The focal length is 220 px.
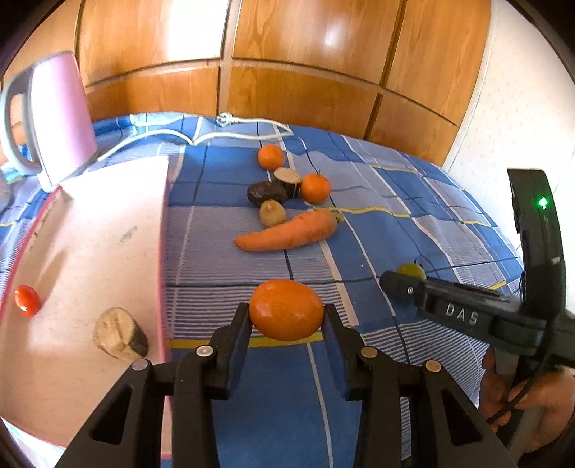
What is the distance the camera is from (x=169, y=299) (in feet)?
0.471

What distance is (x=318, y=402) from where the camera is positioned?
0.114m

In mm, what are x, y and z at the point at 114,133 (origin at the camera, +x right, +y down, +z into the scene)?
(-389, -266, 334)

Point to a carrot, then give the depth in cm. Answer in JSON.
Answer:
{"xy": [288, 232], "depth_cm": 19.2}

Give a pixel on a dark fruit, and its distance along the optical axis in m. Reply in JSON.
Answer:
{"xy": [267, 193], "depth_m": 0.220}

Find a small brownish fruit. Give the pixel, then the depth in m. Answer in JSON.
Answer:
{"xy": [272, 212], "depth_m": 0.208}

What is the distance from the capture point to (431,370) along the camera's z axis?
6.0 centimetres

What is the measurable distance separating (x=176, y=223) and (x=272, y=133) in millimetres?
284

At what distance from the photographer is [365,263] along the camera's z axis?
8.01 inches

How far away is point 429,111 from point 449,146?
189 millimetres

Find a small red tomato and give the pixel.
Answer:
(27,300)

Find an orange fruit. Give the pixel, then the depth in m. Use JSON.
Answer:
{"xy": [286, 310], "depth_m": 0.101}

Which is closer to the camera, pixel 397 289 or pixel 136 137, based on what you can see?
pixel 397 289

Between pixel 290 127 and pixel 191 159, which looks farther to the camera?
pixel 290 127

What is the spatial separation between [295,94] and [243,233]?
396mm

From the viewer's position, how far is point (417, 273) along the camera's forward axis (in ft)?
0.543

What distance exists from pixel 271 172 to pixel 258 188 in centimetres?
9.0

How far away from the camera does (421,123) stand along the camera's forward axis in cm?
49.1

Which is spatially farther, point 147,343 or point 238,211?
point 238,211

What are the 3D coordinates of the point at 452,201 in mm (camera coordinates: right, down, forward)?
(375, -112, 383)

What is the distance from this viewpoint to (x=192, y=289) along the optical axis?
15.3 cm

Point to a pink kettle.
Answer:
(54, 119)

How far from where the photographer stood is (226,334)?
87mm
